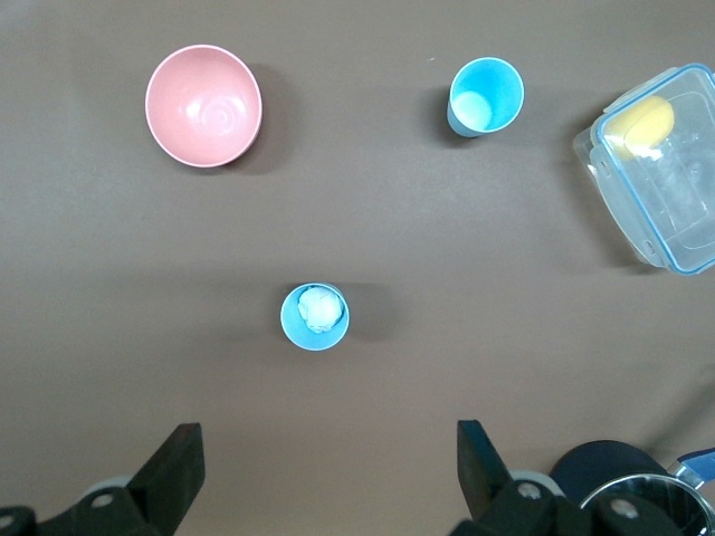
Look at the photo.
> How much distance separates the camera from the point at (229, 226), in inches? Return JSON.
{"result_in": 21.6}
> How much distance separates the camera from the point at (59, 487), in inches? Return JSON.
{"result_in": 23.6}
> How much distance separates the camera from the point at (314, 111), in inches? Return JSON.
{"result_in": 20.8}
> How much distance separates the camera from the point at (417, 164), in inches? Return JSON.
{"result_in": 21.0}
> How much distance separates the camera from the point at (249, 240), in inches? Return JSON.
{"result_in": 21.7}
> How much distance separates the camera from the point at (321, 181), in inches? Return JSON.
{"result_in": 21.2}
